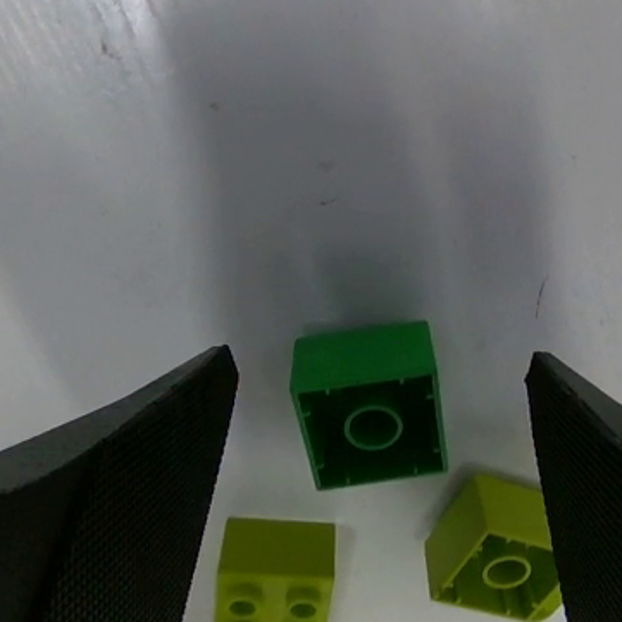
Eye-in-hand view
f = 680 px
In Hebrew reading order, which of the long yellow-green brick at column 273, row 607 or the small yellow-green brick at column 497, row 562 would be read first?
=> the small yellow-green brick
Scanning this photo from top to bottom, which of the small yellow-green brick at column 497, row 562 or the dark green brick at column 367, row 422 do you reach last?
=> the small yellow-green brick
Which way, right or left, should the small yellow-green brick at column 497, row 562 be pushed, as seen from the camera, to bring it to the middle of the picture?
=> left
